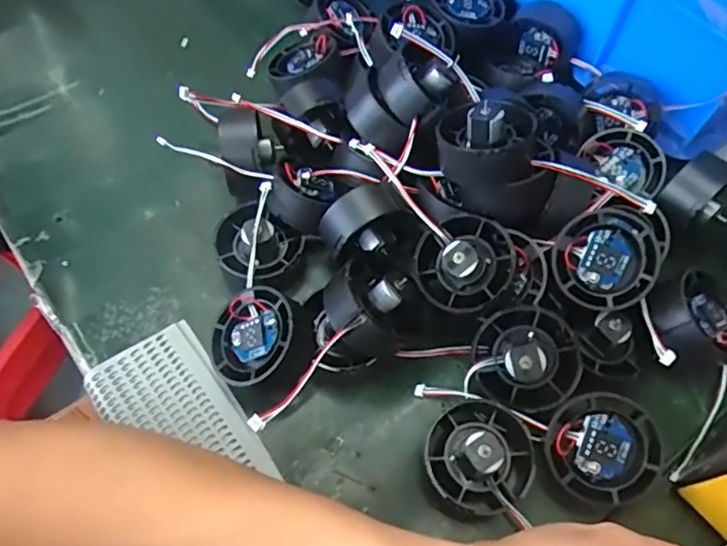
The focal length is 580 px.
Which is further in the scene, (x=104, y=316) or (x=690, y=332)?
(x=104, y=316)

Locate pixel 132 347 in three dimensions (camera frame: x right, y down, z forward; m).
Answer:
(-0.131, 0.042, 0.331)

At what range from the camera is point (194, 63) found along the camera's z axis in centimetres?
45.7

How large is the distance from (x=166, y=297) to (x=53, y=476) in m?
0.127

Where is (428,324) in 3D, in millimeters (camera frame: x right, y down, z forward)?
(35, 28, 318)

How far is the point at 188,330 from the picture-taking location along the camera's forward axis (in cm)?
34.2

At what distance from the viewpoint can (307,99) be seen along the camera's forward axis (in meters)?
0.360

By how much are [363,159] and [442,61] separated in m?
0.073

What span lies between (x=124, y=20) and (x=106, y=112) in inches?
3.43

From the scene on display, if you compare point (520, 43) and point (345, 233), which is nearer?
point (345, 233)

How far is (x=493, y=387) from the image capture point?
30.8cm

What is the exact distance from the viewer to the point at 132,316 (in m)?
0.343

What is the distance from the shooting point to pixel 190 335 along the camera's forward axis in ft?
1.119

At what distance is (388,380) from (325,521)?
10.9 centimetres

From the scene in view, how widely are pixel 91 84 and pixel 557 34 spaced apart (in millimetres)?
338

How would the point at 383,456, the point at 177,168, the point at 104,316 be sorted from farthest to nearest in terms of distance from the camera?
the point at 177,168
the point at 104,316
the point at 383,456

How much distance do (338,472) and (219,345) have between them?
0.300 ft

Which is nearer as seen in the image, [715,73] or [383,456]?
[383,456]

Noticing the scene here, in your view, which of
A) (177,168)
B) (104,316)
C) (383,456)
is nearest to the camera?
(383,456)

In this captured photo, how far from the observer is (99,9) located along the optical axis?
18.82 inches

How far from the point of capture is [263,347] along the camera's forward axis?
302 mm

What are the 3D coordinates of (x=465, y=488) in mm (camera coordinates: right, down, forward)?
(50, 105, 283)

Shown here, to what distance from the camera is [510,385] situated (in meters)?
0.305
